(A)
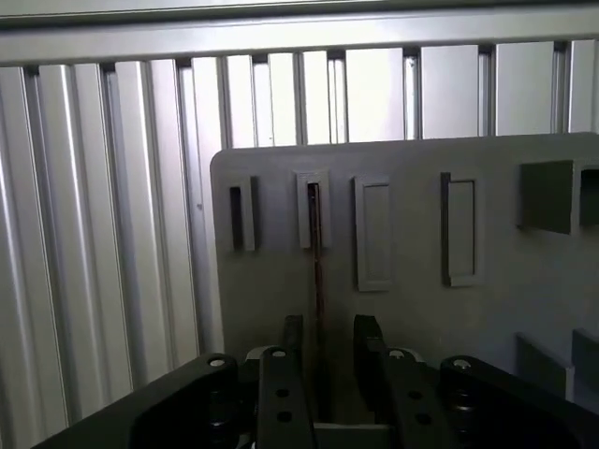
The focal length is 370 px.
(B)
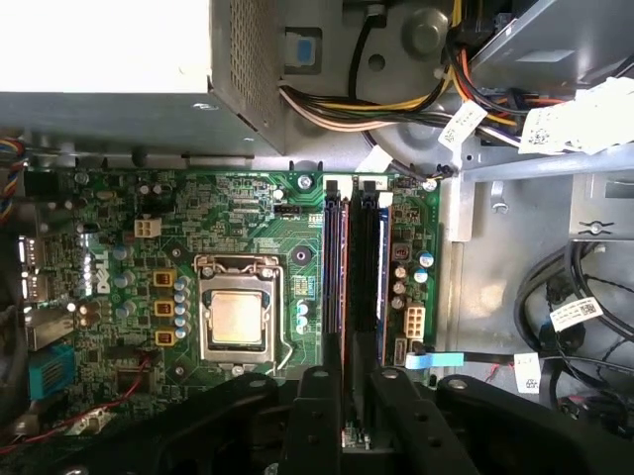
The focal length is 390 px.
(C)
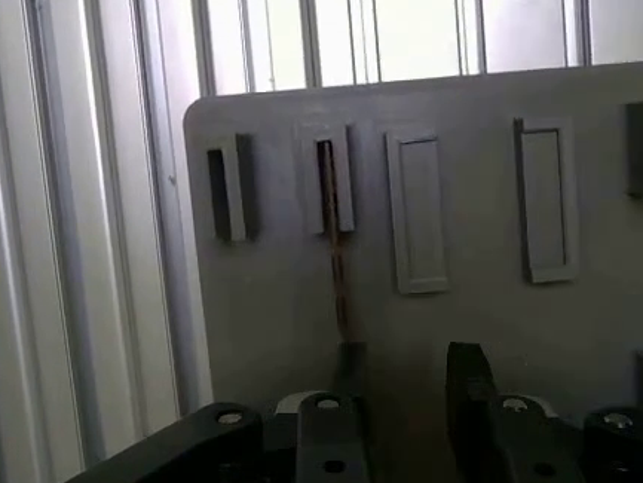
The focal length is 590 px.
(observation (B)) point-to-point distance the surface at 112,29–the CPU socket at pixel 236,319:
0.176 m
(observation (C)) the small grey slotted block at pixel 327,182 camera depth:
0.194 m
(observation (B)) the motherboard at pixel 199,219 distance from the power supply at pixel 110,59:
0.152 m
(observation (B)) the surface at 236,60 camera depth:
0.108 m
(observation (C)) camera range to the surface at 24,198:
0.229 m
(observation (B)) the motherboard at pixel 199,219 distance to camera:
0.232 m
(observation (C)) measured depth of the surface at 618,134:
0.202 m
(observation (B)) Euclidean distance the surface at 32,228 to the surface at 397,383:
0.201 m
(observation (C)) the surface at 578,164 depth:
0.204 m
